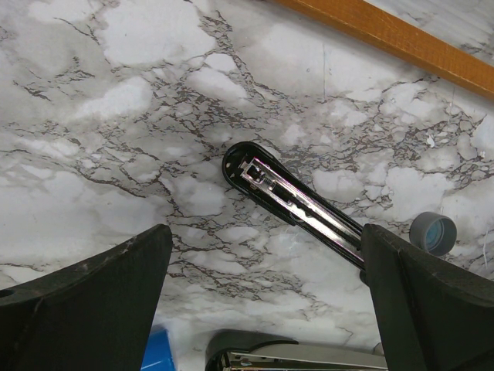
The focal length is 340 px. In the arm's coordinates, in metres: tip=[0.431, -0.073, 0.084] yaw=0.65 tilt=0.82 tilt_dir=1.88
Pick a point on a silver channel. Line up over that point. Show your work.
Silver channel: at (270, 179)
Where the gripper would land: (236, 207)
Gap right in the picture ≈ 0.018 m
Gap up in the picture ≈ 0.018 m
Picture right, in the arm's axes = (cos(yaw), sin(yaw)) = (cos(0.65), sin(0.65)) = (0.796, 0.605)
Picture up, in the arm's axes = (-sin(yaw), cos(yaw)) = (-0.605, 0.796)
Move = gap right × picture right + gap up × picture up = 0.018 × (0.796, 0.605) + 0.018 × (-0.605, 0.796) = (0.003, 0.025) m
Target = tip + move = (0.431, -0.073) + (0.003, 0.025) = (0.434, -0.048) m
Length of the move = √(0.003² + 0.025²) = 0.025 m
Lined up to begin with (within 0.02 m)? 0.025 ≥ 0.02, so no
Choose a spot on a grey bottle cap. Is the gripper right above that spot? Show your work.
Grey bottle cap: at (431, 235)
Where the gripper would land: (236, 207)
Gap right in the picture ≈ 0.147 m
Gap up in the picture ≈ -0.029 m
Picture right, in the arm's axes = (cos(yaw), sin(yaw)) = (cos(0.65), sin(0.65)) = (0.796, 0.605)
Picture up, in the arm's axes = (-sin(yaw), cos(yaw)) = (-0.605, 0.796)
Move = gap right × picture right + gap up × picture up = 0.147 × (0.796, 0.605) + (-0.029) × (-0.605, 0.796) = (0.135, 0.066) m
Target = tip + move = (0.431, -0.073) + (0.135, 0.066) = (0.566, -0.007) m
Length of the move = √(0.135² + 0.066²) = 0.150 m
Lined up (within 0.02 m)? 0.150 ≥ 0.02, so no
